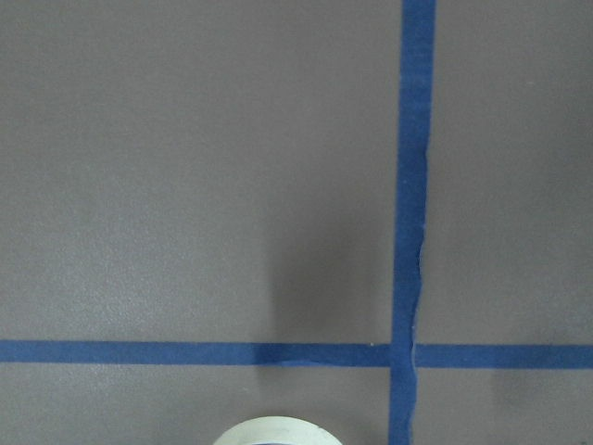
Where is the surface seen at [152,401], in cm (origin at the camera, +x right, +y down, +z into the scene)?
(-6.1, 7.5, 18.2)

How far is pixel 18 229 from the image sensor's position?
16.6cm

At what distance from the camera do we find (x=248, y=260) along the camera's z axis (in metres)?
0.163

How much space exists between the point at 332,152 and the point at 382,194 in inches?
0.92

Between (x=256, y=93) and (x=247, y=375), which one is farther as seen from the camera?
(x=247, y=375)

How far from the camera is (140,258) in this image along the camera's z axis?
0.166 metres

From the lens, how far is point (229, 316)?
170mm

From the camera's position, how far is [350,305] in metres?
0.164

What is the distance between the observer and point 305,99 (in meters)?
0.148

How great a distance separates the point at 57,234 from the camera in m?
0.165

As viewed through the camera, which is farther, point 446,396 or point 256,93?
point 446,396

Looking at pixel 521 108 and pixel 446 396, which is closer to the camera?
pixel 521 108

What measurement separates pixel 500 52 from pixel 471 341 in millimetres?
104

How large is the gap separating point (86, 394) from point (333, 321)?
111 mm

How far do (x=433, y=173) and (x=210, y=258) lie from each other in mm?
87

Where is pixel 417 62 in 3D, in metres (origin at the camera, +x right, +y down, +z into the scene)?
(0.040, -0.054, 0.144)

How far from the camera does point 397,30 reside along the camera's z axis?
5.57 inches

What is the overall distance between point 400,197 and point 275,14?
0.247 feet

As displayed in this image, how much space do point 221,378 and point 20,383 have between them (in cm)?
8.8

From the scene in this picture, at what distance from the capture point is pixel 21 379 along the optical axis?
7.24 inches

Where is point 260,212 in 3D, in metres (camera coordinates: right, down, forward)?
(-0.013, -0.005, 0.158)
